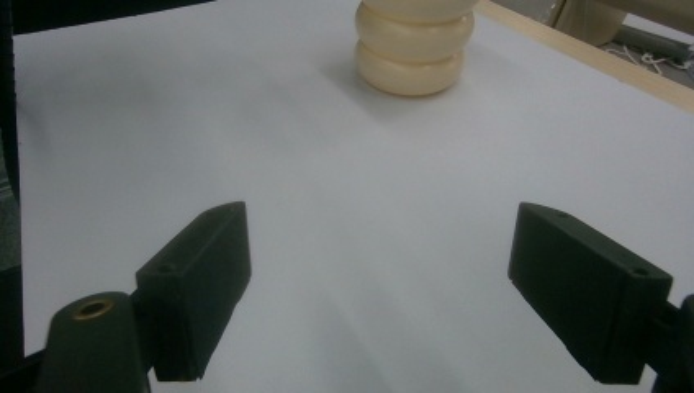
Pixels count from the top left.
Estimate how far the surface at (85, 40) lies from the surface at (225, 125) in the physical scene. -> 22.8 cm.
Estimate how far the surface at (521, 123) lies from the surface at (482, 375) in the physical scene. -> 21.3 cm.
Estimate how far the surface at (462, 254) lies from the surface at (616, 133) in the physical scene. -> 19.5 cm.
Work out how far the surface at (482, 375) is from the camera's viewpoint. -> 16.9 cm.
Tell me which of the surface at (115, 117) and the surface at (85, 40) is more distant from the lens. -> The surface at (85, 40).
